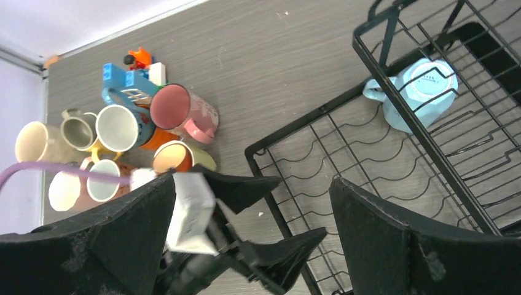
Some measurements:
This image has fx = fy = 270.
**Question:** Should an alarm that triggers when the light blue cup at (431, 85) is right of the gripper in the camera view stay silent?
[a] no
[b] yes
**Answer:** [a]

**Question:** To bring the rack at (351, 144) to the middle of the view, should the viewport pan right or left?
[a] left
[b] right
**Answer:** [b]

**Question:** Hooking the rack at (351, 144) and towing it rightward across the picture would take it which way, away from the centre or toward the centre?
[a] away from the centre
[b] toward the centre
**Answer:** [a]

